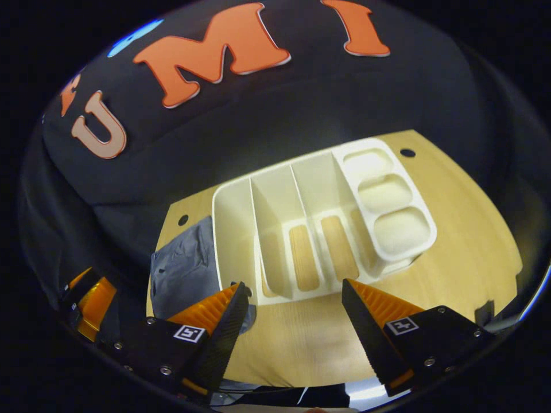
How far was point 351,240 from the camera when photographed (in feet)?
1.224

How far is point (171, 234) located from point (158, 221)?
0.770 feet

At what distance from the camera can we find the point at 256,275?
1.330 ft

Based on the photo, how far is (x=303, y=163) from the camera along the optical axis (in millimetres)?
328

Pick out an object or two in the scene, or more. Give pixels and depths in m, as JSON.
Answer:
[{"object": "white bookshelf", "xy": [319, 224], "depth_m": 0.433}]

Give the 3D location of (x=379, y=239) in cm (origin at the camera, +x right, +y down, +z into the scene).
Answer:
(13.9, 5.0, 21.5)

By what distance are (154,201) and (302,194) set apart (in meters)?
0.689

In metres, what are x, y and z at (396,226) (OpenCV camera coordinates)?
(0.170, 0.032, 0.217)

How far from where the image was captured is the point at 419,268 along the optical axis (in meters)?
0.261

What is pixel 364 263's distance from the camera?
1.064 ft

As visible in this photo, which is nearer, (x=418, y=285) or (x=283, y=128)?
(x=418, y=285)

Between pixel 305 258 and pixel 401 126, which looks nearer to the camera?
pixel 305 258

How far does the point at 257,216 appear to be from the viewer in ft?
1.145

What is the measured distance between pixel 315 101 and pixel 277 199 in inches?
13.97

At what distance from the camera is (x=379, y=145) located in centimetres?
26.8

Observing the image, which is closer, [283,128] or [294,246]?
[294,246]

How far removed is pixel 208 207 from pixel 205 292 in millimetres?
385

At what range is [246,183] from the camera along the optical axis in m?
0.352
